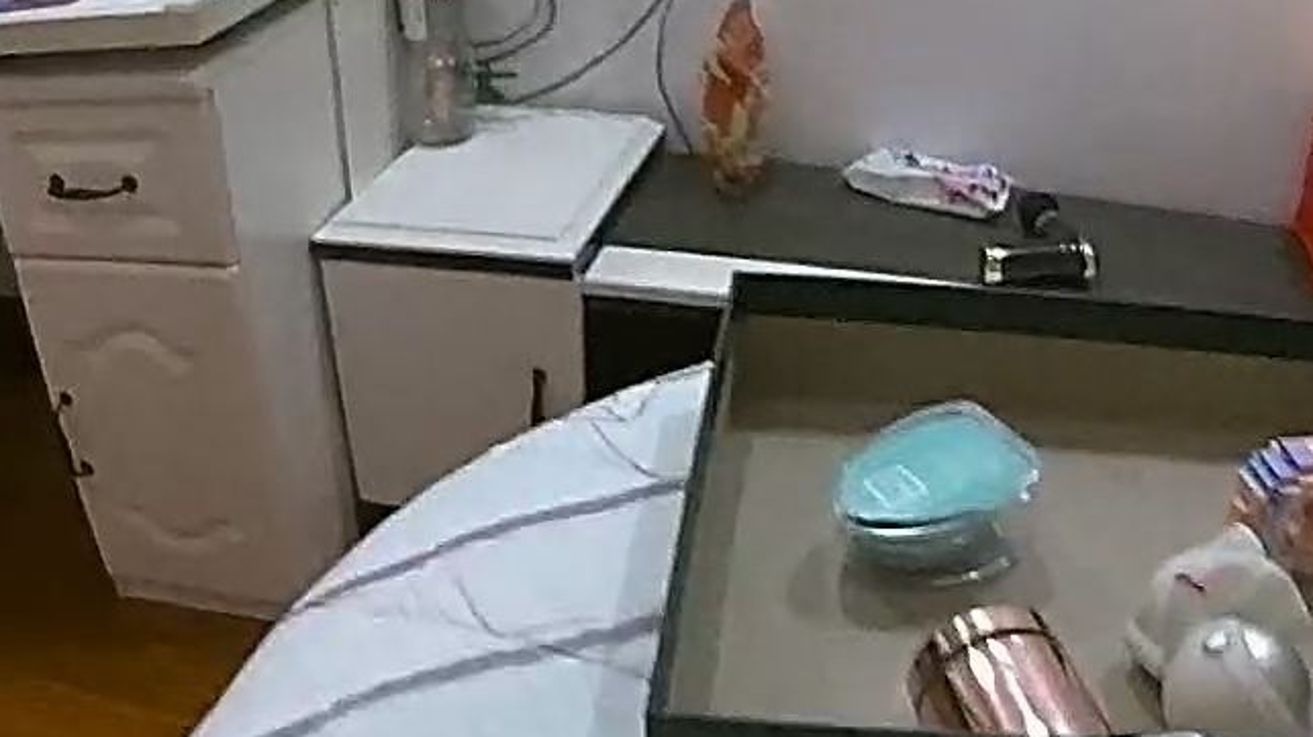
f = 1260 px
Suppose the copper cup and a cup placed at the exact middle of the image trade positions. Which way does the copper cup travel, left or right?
left
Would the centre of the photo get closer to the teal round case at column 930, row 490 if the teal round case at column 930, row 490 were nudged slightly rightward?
no
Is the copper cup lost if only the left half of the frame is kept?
yes
